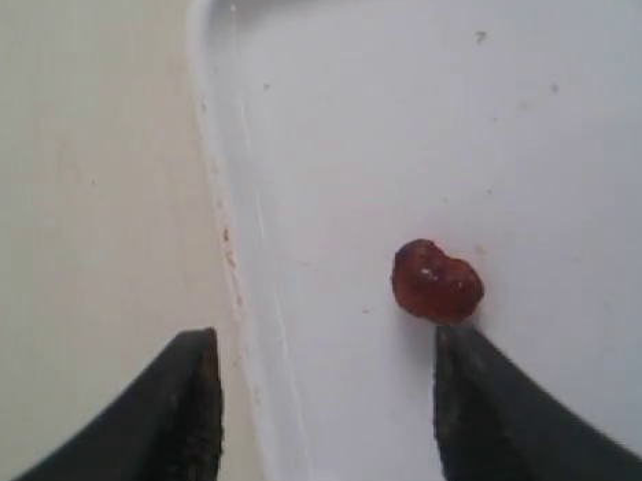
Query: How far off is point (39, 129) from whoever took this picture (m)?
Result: 0.238 m
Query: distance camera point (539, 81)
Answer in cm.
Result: 17.7 cm
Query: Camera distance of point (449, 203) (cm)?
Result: 19.0 cm
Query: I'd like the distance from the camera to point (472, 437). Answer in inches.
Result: 4.0 in
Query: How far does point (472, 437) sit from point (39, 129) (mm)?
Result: 195 mm
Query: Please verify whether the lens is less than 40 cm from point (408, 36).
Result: yes
